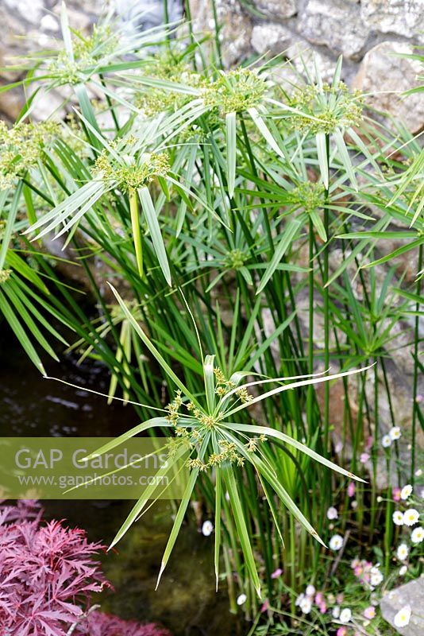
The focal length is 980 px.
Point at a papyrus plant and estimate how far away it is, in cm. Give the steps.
Location: (221, 445)
Opposite edges: (113, 290), (259, 595)
Apparent span = √((259 − 113)² + (595 − 290)²) = 338 px
True span ≈ 38.3 cm
Distance = focal length × true span / apparent span = 980 × 38.3 / 338 = 111.0 cm
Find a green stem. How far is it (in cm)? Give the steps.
Location: (328, 304)
Opposite edges: (325, 451), (328, 137)
Apparent span = √((328 − 325)² + (451 − 137)²) = 314 px
True span ≈ 44.8 cm
Distance = focal length × true span / apparent span = 980 × 44.8 / 314 = 139.8 cm
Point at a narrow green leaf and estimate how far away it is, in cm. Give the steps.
Location: (155, 232)
Opposite edges: (142, 188), (170, 285)
Apparent span = √((170 − 142)² + (285 − 188)²) = 101 px
True span ≈ 11.7 cm
Distance = focal length × true span / apparent span = 980 × 11.7 / 101 = 113.5 cm
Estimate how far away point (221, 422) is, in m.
1.14
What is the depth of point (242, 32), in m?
1.80
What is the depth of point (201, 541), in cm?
180.2
